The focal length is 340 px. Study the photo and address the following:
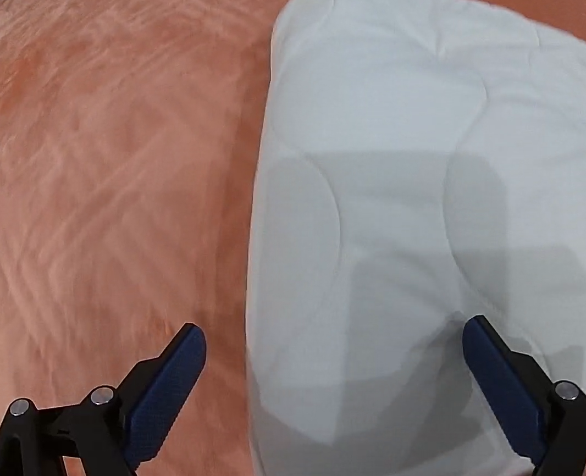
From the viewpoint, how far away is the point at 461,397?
0.327 feet

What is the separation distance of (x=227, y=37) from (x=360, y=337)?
11.14 inches

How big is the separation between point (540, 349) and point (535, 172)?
3.07 inches

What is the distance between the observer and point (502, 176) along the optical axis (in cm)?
12.1

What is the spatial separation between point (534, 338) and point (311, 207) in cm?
10.2

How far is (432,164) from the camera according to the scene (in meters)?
0.125

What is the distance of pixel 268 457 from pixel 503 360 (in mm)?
88

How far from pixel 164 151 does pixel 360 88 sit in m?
0.150

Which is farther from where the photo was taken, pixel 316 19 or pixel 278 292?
pixel 316 19

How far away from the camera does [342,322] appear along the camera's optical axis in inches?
4.42

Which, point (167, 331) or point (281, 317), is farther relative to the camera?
point (167, 331)

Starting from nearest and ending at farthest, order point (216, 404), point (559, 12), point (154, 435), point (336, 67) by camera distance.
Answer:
1. point (154, 435)
2. point (336, 67)
3. point (216, 404)
4. point (559, 12)

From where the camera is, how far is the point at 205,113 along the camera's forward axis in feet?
0.777

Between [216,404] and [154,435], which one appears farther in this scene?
[216,404]

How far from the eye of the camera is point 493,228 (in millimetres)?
116

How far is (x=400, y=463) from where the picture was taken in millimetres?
97

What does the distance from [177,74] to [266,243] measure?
0.680ft

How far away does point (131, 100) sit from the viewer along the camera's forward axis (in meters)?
0.244

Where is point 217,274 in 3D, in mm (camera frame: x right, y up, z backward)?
(-44, -21, -195)

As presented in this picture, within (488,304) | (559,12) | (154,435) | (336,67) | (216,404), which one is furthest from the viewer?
(559,12)

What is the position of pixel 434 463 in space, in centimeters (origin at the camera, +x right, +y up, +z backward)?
(4.8, -8.3, -9.5)

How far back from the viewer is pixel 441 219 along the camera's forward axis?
0.119 metres

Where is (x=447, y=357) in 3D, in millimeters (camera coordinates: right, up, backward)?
(53, -43, -105)
